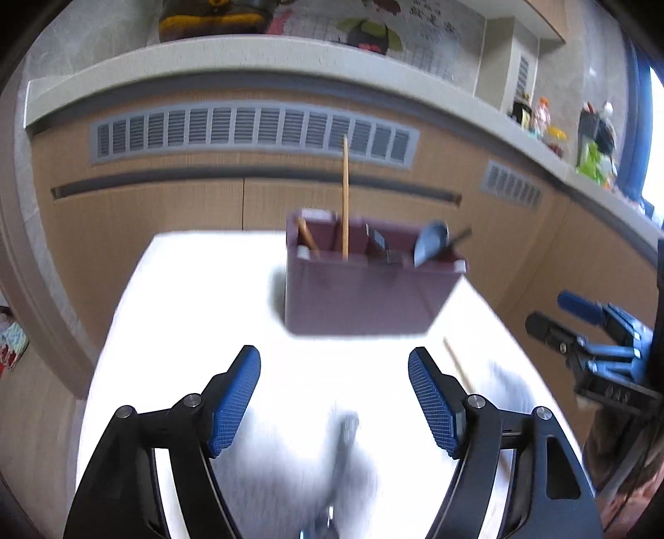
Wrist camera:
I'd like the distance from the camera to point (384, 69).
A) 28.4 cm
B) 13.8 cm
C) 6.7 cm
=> A) 28.4 cm
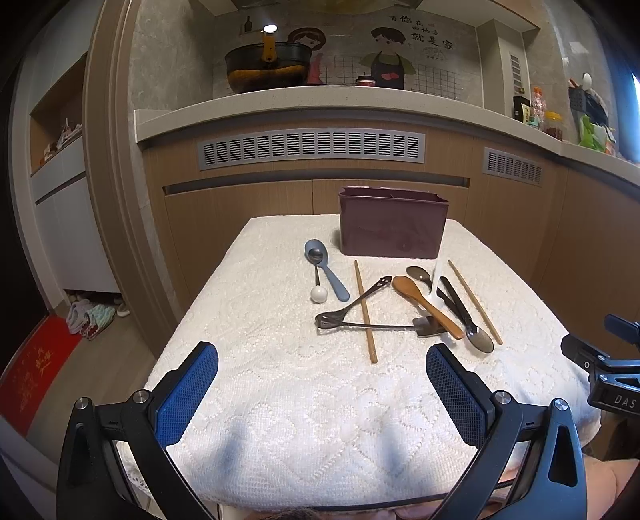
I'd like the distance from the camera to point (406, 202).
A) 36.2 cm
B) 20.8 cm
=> A) 36.2 cm
